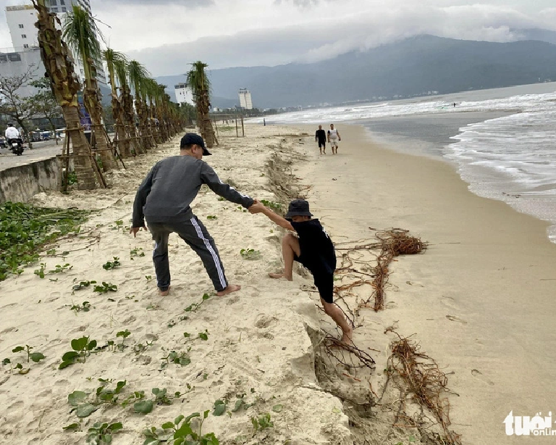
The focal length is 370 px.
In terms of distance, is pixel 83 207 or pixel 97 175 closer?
pixel 83 207

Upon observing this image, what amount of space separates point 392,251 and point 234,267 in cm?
281

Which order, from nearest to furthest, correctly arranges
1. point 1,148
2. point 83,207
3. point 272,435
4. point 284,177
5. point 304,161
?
point 272,435, point 83,207, point 284,177, point 304,161, point 1,148

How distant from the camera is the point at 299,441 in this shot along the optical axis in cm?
227

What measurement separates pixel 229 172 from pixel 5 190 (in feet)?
18.8

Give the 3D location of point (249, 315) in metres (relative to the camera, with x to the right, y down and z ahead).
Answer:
(-0.28, 0.91, 3.67)

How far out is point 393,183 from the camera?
1177cm

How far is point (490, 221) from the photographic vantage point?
25.0ft

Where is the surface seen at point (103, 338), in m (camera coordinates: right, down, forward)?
(-1.65, 1.10, 3.54)

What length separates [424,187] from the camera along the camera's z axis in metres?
10.9

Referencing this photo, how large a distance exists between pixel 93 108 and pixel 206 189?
23.0ft

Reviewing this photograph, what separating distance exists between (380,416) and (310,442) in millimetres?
986

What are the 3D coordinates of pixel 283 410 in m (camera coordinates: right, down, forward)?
(0.04, 1.25, 2.50)

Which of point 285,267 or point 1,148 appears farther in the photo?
point 1,148

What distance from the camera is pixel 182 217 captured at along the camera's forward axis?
3.72 metres

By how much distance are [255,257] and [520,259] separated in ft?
13.4

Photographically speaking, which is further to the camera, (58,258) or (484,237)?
(484,237)

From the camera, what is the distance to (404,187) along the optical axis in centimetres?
1118

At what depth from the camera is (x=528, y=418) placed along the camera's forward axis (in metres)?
2.99

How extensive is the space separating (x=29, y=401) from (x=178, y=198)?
6.59 ft

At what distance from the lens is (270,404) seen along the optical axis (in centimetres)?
257

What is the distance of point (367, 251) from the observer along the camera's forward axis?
6.45 metres

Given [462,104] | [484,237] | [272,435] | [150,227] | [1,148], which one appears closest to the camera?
[272,435]
